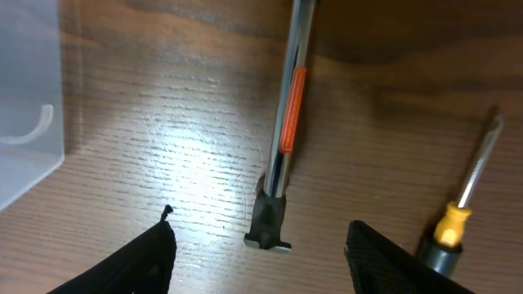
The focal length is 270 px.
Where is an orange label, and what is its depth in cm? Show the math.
Pixel: (300, 70)
Edge pixels: (285, 153), (300, 67)
Apparent size = √((300 − 285)² + (153 − 67)²) = 87 px
True size ≈ 3.5 cm
Distance from the camera = focal length × true size / apparent size = 270 × 3.5 / 87 = 10.9 cm
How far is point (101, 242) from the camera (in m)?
0.179
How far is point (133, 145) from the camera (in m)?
0.148
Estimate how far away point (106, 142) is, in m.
0.148
